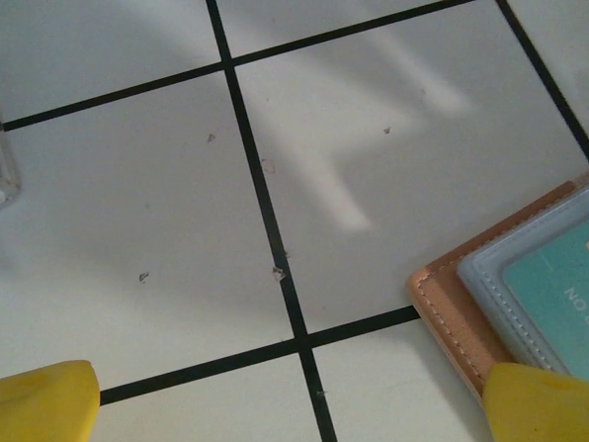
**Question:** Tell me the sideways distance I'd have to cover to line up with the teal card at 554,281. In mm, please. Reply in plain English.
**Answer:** Centering the tool tip on the teal card at 554,281 calls for a sideways translation of 68 mm to the right.

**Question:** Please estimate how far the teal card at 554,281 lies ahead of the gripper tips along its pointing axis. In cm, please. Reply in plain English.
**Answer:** Looking down the gripper's axis, the fingertips are behind the teal card at 554,281 by 1.5 cm.

